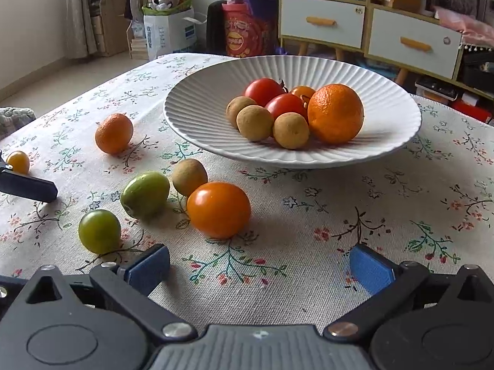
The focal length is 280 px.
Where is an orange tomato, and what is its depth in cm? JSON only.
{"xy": [219, 208], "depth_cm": 14.7}
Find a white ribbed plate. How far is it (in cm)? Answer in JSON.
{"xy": [195, 104], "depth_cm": 22.6}
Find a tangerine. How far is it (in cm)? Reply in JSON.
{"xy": [336, 114], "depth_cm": 17.4}
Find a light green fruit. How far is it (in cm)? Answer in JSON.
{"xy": [145, 194], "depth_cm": 16.0}
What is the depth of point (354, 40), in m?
0.969
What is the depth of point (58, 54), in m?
1.677
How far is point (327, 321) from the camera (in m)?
0.121
